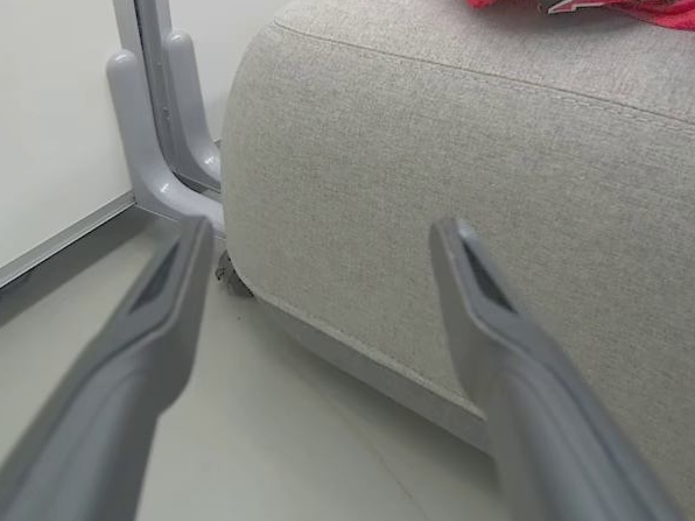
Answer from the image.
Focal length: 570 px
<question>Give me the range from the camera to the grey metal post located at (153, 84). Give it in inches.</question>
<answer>25.2 in</answer>
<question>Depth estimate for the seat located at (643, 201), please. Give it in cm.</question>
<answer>26.7 cm</answer>
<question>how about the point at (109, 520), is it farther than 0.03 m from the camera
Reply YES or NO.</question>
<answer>YES</answer>
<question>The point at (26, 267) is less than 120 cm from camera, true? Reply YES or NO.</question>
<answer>YES</answer>
